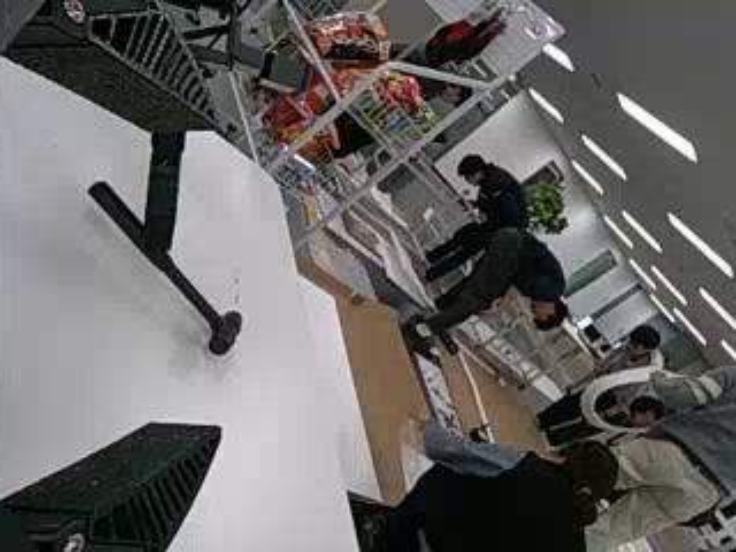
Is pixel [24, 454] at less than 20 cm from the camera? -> no
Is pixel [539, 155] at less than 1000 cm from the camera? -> yes
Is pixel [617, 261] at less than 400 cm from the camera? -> no
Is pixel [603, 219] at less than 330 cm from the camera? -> no
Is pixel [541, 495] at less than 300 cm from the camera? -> yes
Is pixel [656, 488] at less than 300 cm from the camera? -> yes
